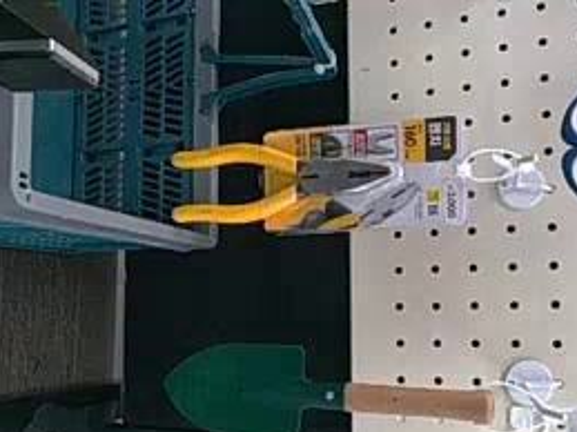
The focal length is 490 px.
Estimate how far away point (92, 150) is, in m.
0.463
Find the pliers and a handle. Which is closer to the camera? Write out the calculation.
Pliers: at (326, 177), depth: about 32.3 cm
Handle: at (455, 406), depth: about 28.9 cm
Comparison: 28.9 < 32.3
Answer: handle
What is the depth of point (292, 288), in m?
0.463
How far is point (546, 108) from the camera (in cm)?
40.6
